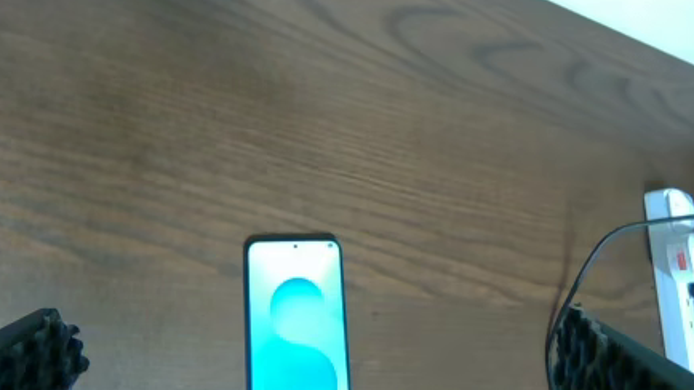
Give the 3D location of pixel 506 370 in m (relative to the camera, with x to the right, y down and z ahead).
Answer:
(0.137, 0.151, 0.465)

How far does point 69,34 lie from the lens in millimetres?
337

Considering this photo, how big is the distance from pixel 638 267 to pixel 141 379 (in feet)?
1.686

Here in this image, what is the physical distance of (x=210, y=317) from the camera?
0.351 meters

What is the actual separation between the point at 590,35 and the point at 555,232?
0.265 m

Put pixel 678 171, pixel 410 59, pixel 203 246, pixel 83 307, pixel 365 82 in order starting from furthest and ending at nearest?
pixel 678 171 → pixel 410 59 → pixel 365 82 → pixel 203 246 → pixel 83 307

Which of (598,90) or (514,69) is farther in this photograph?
(598,90)

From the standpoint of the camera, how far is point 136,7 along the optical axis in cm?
36.4

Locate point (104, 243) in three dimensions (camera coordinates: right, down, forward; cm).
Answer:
(-15.5, 3.1, 32.6)

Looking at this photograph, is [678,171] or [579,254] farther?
[678,171]

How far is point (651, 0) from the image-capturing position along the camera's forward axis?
1.977 ft

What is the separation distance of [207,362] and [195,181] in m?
0.121

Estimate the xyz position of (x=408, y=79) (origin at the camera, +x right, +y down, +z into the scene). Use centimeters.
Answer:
(5.6, -10.7, 47.6)

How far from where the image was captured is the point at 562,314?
20.04 inches

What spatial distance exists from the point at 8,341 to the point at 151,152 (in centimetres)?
28.7

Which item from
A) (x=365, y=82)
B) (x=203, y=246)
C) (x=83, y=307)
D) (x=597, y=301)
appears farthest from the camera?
(x=597, y=301)

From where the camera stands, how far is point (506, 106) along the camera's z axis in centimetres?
53.2

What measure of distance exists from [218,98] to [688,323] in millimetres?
527

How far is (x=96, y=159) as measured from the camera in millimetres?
332

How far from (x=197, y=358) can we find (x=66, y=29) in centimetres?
23.8

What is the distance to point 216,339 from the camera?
34.9 centimetres

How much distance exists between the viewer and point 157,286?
0.337 metres

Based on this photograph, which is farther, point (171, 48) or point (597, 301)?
point (597, 301)
